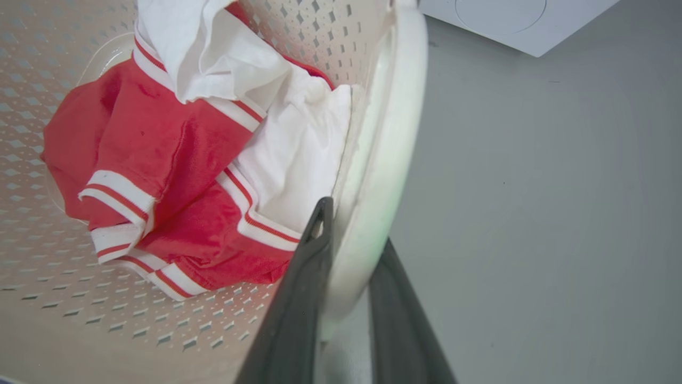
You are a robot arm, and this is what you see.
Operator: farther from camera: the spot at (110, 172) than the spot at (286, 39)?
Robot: no
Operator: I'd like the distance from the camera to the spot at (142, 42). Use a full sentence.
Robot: The picture puts the spot at (142, 42) at a depth of 0.155 m.
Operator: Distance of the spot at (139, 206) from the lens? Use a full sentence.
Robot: The spot at (139, 206) has a depth from the camera of 0.153 m.
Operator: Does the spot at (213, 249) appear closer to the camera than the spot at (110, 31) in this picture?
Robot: yes
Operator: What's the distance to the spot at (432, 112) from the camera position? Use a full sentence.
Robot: From the viewpoint of this photo, the spot at (432, 112) is 0.243 m away.
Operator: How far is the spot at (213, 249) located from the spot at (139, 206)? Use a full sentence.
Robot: The direct distance between the spot at (213, 249) and the spot at (139, 206) works out to 0.050 m.
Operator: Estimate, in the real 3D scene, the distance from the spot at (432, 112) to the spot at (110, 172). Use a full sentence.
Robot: Going straight from the spot at (432, 112) to the spot at (110, 172) covers 0.248 m.
